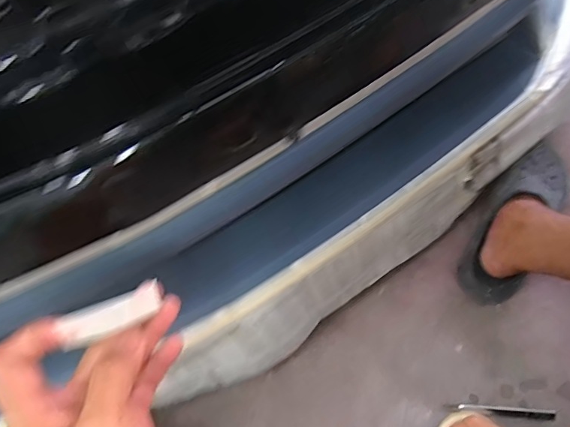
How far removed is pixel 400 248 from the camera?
624 millimetres

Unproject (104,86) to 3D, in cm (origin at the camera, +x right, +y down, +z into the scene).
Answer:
(-20.3, -14.6, 55.5)

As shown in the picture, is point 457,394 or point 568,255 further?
point 457,394

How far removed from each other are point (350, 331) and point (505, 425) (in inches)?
9.57

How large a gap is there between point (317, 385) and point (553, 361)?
34.1 cm

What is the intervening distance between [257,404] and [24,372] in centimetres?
41.9

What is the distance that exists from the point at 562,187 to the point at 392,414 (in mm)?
432

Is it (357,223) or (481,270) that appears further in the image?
(481,270)

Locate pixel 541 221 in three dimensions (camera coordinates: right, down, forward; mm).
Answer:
(338, 10, 536)

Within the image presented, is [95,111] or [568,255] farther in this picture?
[95,111]

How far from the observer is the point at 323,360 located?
2.086 feet

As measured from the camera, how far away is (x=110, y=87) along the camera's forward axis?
55.8 cm

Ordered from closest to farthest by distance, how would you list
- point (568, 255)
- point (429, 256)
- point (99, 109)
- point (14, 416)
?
point (14, 416) < point (568, 255) < point (99, 109) < point (429, 256)

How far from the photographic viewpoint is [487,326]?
2.038 ft

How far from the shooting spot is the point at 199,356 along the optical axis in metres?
0.563

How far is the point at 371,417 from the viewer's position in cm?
59.2

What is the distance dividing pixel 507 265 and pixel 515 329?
10.8cm

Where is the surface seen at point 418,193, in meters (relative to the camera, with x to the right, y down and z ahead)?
(0.171, -0.025, 0.541)

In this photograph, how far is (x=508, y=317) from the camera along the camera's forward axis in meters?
0.623

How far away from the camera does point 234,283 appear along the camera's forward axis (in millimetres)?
586

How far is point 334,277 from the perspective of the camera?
1.838ft

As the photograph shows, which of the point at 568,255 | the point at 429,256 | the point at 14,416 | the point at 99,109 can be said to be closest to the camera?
the point at 14,416

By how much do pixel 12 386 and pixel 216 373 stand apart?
0.369 metres
